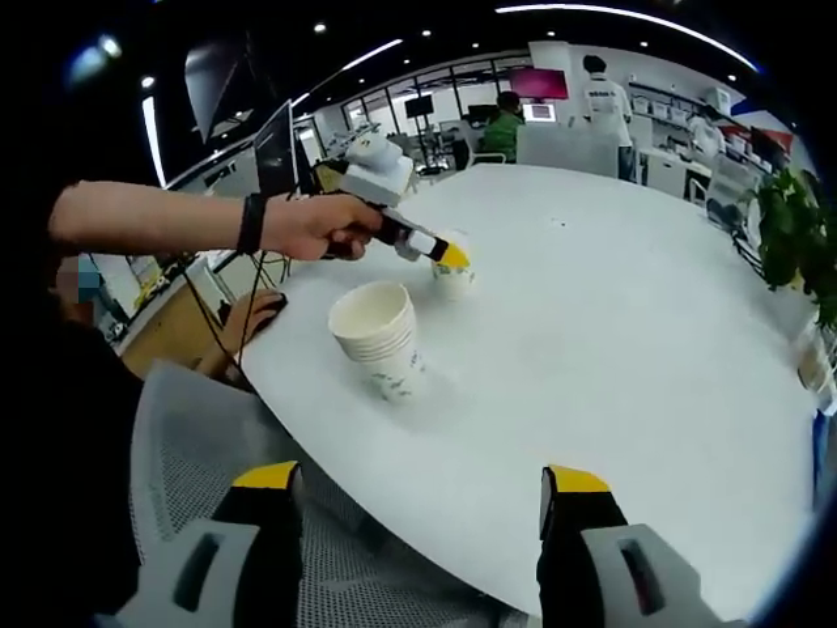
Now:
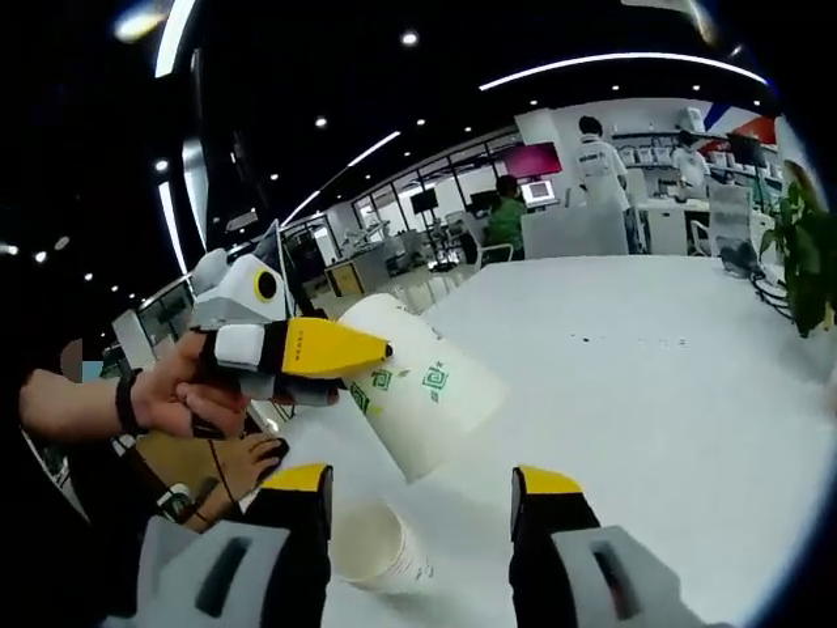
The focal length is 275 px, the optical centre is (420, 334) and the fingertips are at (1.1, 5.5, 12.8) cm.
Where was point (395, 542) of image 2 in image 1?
[398, 303]
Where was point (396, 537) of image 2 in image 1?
[400, 300]
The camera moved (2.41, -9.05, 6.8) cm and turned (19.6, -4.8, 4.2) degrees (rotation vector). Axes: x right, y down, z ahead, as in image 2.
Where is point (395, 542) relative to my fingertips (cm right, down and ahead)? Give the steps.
Match in image 1: (398, 303)
Lens distortion: too large to triangulate
Depth ≈ 16.4 cm
Right of the camera ≈ -1.9 cm
Down from the camera ≈ 15.7 cm
From the fingertips = (right, down, depth) − fingertips = (-1.9, 15.7, 16.4) − (1.1, 5.5, 12.8) = (-3.0, 10.2, 3.6) cm
If I closed now, would that point be between the fingertips? no
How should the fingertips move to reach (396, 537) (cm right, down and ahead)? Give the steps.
Match in image 1: (400, 300)
Lens distortion: too large to triangulate
Depth ≈ 16.8 cm
Right of the camera ≈ -1.8 cm
Down from the camera ≈ 15.5 cm
From the fingertips = (right, down, depth) − fingertips = (-1.8, 15.5, 16.8) − (1.1, 5.5, 12.8) = (-2.9, 10.0, 4.0) cm
If I closed now, would that point be between the fingertips? no
